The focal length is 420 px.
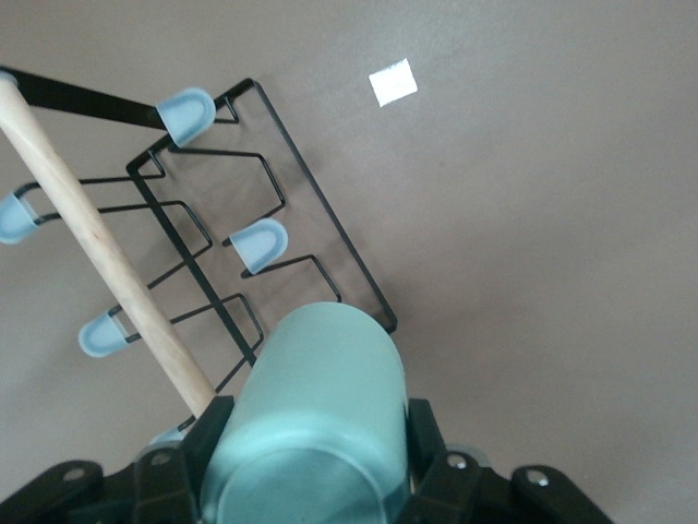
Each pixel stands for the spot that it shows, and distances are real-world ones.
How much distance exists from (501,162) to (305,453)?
0.270 metres

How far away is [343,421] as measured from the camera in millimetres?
114

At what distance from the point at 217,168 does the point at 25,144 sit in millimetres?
182

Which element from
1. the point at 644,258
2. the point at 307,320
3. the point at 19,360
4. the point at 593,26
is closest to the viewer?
the point at 307,320

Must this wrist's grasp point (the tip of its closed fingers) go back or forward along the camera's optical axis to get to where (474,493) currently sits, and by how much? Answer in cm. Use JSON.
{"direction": "back", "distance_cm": 6.3}

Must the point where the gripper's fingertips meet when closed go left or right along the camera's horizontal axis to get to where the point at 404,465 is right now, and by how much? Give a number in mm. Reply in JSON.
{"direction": "right", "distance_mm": 26}

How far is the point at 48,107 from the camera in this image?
0.634 feet

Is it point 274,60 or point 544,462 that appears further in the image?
point 544,462

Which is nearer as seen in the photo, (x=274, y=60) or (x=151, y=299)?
(x=151, y=299)

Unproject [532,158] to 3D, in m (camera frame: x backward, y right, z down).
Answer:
(-0.311, 0.134, -0.078)

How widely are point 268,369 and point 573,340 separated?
28.1 cm

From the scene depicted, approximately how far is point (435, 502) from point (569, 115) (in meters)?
0.298

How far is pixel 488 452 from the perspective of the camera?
36.6 centimetres

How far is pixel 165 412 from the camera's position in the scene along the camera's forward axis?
1.338ft

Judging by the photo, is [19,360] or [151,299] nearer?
[151,299]

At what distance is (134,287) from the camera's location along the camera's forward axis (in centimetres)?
17.8

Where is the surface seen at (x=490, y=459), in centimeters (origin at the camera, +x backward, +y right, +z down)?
(-36.4, 12.0, 16.9)

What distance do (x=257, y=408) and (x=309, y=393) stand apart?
1.5 centimetres

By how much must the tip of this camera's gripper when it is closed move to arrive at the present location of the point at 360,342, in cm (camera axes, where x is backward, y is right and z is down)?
(0.2, 1.4, -3.0)

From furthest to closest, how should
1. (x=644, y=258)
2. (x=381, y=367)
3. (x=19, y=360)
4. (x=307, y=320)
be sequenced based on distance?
(x=19, y=360)
(x=644, y=258)
(x=307, y=320)
(x=381, y=367)

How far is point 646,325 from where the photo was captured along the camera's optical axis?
0.324m

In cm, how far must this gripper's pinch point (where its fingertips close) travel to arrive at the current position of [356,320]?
4.1

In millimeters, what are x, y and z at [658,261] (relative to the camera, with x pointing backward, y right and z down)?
(-313, 229, -2)

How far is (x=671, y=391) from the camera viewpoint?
33.1 cm

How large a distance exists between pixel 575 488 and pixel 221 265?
1.034 ft

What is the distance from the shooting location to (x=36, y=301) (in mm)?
402

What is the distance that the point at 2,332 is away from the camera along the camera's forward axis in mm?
416
